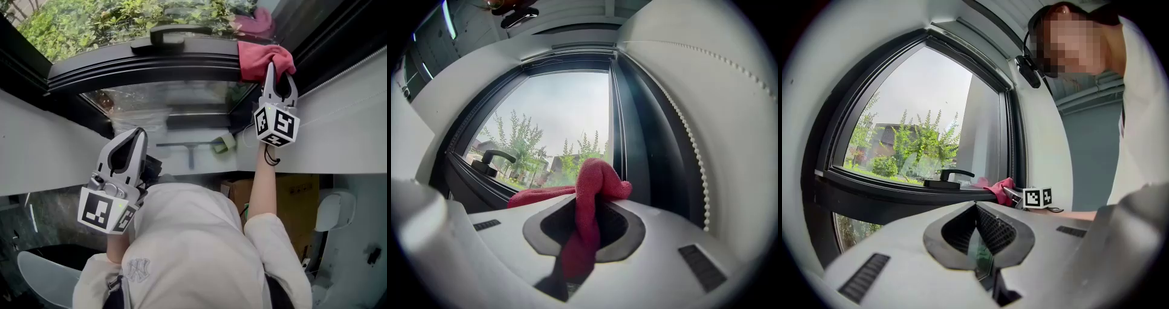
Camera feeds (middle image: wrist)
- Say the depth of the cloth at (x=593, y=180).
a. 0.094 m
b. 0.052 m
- a
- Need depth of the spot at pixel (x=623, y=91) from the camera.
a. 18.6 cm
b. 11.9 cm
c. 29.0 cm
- a
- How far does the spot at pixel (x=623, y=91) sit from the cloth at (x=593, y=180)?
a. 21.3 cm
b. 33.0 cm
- a
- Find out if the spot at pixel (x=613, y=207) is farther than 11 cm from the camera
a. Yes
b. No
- b
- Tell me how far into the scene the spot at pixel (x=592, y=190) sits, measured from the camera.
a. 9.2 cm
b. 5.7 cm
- a
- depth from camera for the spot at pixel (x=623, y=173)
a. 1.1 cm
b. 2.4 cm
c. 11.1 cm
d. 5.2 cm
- c
